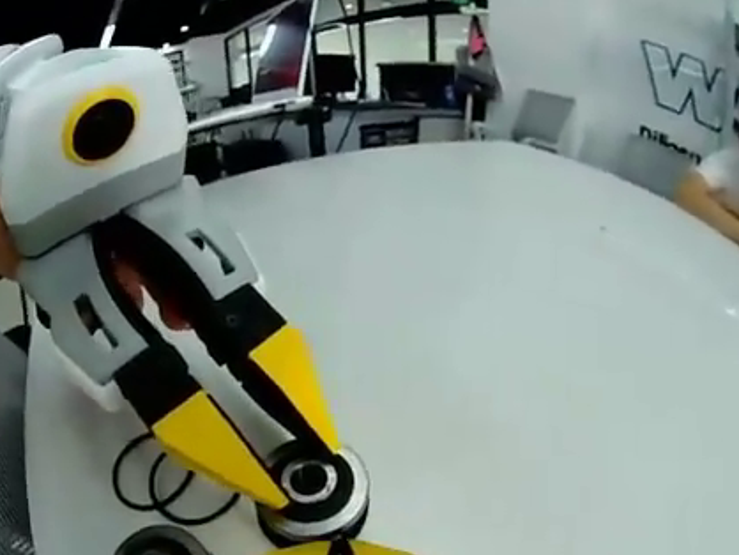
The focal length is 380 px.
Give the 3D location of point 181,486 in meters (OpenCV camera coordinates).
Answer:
(-0.079, 0.085, 0.124)

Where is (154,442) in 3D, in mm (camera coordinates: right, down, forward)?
(-103, 75, 144)

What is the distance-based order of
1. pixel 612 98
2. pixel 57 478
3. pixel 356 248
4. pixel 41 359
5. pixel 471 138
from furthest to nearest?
pixel 471 138 > pixel 612 98 > pixel 356 248 > pixel 41 359 > pixel 57 478

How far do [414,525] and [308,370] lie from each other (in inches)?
2.83

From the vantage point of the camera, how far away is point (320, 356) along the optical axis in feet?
0.658

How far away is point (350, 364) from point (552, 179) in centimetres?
63.4

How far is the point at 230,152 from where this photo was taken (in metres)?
2.652

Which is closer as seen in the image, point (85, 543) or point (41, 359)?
point (85, 543)

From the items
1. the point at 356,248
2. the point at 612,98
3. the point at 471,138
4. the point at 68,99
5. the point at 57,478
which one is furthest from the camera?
the point at 471,138

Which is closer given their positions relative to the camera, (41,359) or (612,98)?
(41,359)

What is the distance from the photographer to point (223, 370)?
188 millimetres

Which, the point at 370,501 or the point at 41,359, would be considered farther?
the point at 41,359

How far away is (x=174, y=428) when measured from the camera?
9.5 centimetres

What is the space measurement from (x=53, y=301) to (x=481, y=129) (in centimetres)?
248.1

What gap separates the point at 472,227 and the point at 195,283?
310mm

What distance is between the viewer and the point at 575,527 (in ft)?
0.364

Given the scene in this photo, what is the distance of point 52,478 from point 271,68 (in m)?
0.823

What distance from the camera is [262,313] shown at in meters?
0.131

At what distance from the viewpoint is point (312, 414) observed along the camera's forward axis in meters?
0.122

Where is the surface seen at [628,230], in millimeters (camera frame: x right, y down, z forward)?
(373, -89, 450)

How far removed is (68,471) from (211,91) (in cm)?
524.4

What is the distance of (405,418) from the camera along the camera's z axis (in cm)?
16.4

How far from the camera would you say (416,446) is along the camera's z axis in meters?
0.150
